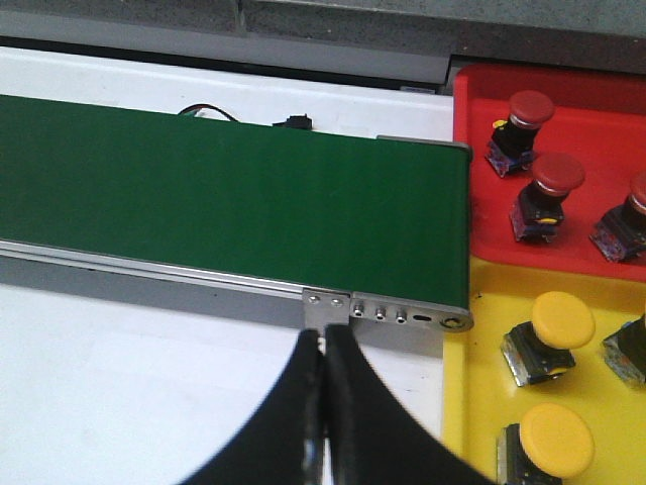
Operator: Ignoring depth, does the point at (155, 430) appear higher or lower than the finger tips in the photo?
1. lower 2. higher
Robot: 1. lower
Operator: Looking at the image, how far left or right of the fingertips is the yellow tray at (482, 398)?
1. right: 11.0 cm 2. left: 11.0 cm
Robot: 1. right: 11.0 cm
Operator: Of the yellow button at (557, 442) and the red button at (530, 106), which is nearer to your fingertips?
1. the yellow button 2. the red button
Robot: 1. the yellow button
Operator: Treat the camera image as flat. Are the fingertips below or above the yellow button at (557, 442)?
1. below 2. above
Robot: 2. above
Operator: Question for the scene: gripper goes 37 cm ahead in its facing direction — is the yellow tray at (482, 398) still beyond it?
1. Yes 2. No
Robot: 2. No
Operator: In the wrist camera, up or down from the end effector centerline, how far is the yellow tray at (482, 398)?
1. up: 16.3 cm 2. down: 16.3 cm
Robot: 2. down: 16.3 cm
